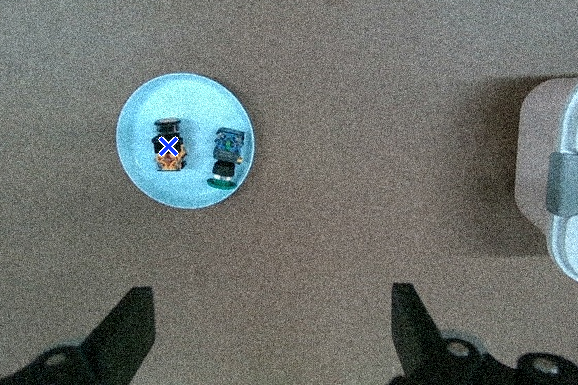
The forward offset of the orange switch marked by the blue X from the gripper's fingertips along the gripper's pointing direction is 14.1 in.
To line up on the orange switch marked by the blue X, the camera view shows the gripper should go up.
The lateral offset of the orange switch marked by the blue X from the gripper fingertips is 6.3 in to the left.
